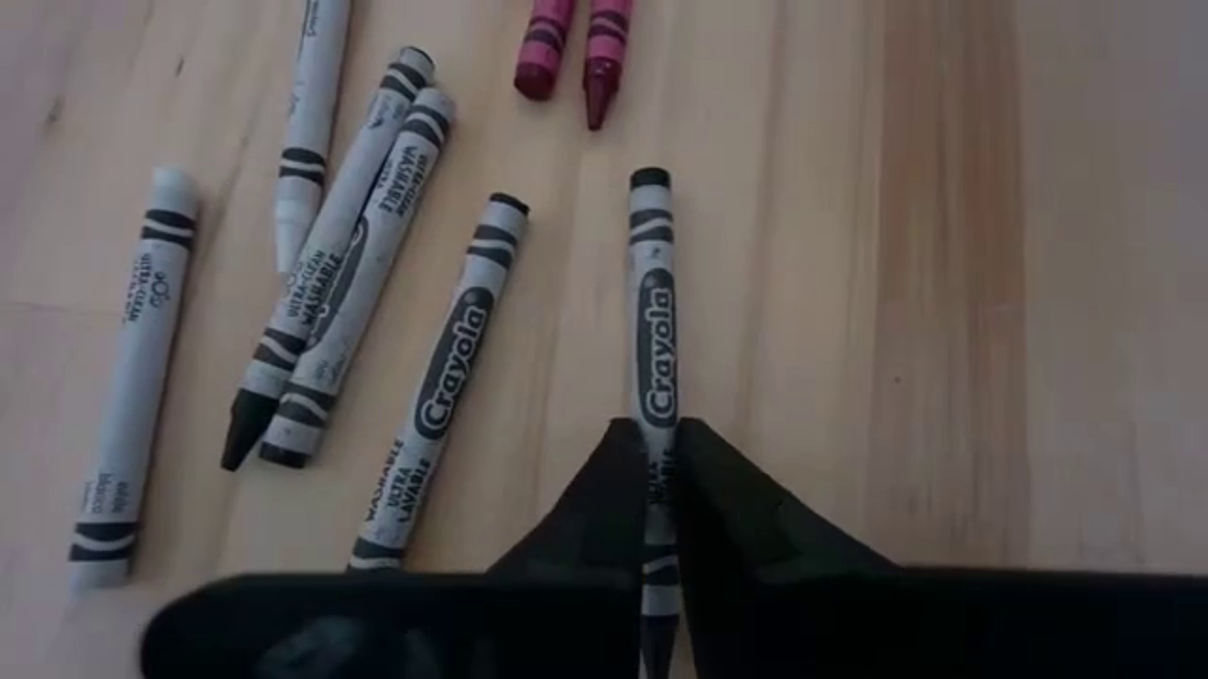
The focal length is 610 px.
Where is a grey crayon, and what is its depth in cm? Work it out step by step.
Location: (106, 525)
Edges: (93, 586), (184, 174)
Size in the image = √((184 − 93)² + (586 − 174)²) = 422 px
True size ≈ 6.6 cm
Depth = focal length × true size ÷ size in the image = 610 × 6.6 ÷ 422 = 9.5 cm
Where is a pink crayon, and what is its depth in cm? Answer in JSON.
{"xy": [542, 46], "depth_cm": 10.4}
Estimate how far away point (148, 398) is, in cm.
9.4
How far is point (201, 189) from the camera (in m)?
0.10
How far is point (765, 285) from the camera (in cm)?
9.9
